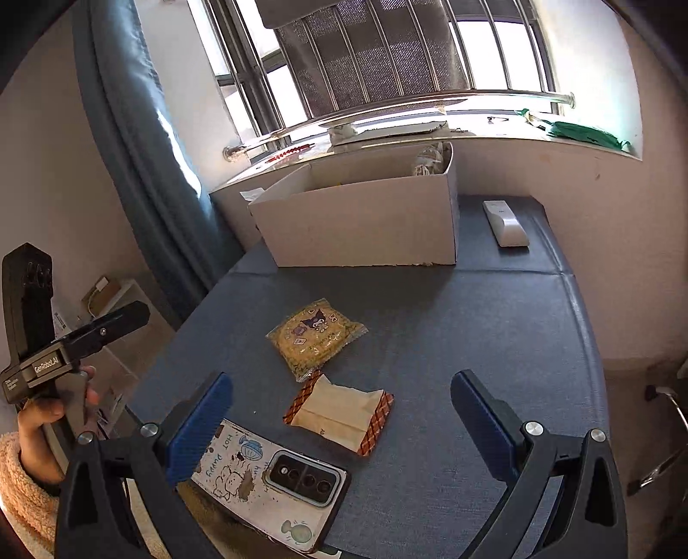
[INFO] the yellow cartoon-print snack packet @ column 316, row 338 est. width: 3 inches
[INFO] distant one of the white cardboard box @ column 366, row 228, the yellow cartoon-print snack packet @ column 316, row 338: the white cardboard box
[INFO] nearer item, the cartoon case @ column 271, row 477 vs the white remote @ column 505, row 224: the cartoon case
